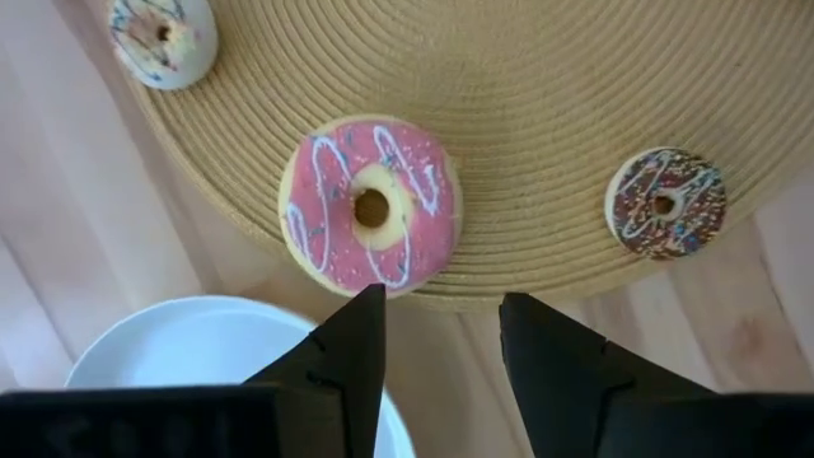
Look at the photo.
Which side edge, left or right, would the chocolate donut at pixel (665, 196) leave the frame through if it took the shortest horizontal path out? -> right
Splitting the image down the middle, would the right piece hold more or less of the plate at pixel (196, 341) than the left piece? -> less
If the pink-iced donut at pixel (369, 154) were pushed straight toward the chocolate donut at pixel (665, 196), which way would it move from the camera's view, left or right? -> right
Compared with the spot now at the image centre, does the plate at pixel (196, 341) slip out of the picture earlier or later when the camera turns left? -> later
